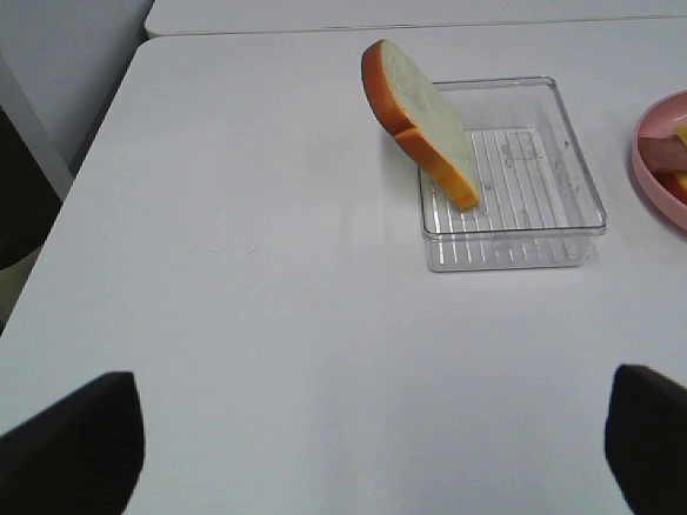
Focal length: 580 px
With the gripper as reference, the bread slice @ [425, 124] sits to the right.
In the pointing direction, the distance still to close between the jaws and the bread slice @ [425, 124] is 355 mm.
